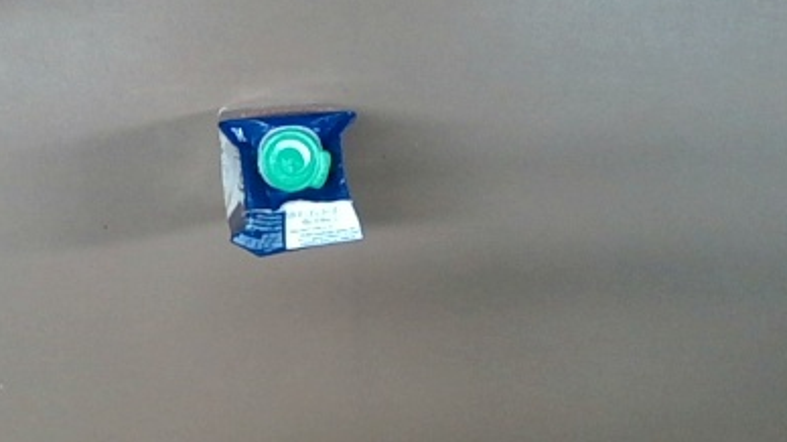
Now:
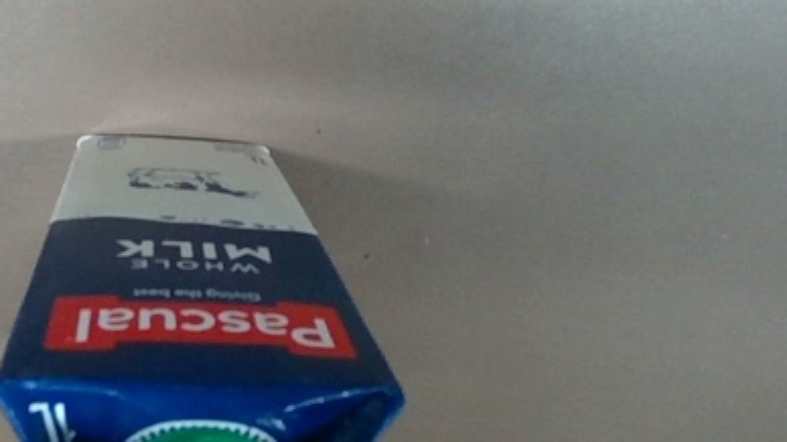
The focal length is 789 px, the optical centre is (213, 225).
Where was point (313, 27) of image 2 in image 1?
[334, 35]
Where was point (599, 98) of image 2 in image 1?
[500, 51]
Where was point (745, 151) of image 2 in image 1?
[597, 70]
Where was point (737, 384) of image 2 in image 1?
[635, 216]
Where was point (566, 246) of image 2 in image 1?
[502, 139]
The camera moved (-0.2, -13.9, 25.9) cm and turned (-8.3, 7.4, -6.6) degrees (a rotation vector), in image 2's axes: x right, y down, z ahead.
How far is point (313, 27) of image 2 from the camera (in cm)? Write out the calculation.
Same point in image 1: (334, 35)
Lens distortion: small
With the camera's turn undone = (334, 35) rotated by (8.3, -7.4, 6.6) degrees = (263, -78)
Shift in y = -78 − 27 = -105 px
Pixels from centre = -78 − 225 = -303 px
Depth = (focal length × move down − pixels from centre × move ahead) ÷ shift = (789 × (-13.9) − (-303) × 25.9) ÷ (-105) = (-10967.1 − (-7847.7)) ÷ (-105) = -3119.4 ÷ (-105) = 29.7 cm
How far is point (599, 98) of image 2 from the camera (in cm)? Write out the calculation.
Same point in image 1: (500, 51)
Lens distortion: small
With the camera's turn undone = (500, 51) rotated by (8.3, -7.4, 6.6) degrees = (423, -35)
Shift in x = 423 − 599 = -176 px
Pixels from centre = 423 − 213 = 210 px
Depth = (focal length × move right − pixels from centre × move ahead) ÷ shift = (789 × (-0.2) − 210 × 25.9) ÷ (-176) = (-157.8 − 5439) ÷ (-176) = -5596.8 ÷ (-176) = 31.8 cm
